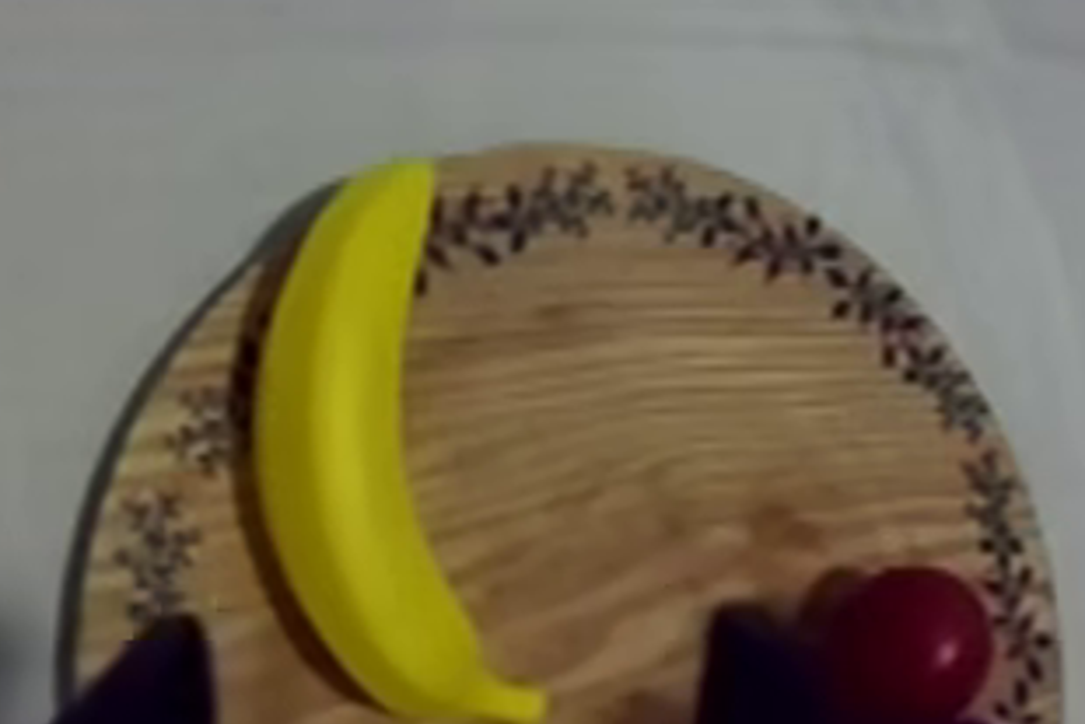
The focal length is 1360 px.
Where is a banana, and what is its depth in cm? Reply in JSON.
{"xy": [330, 473], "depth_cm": 33.0}
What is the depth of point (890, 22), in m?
0.504
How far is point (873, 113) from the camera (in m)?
0.486
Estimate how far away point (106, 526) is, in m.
0.339
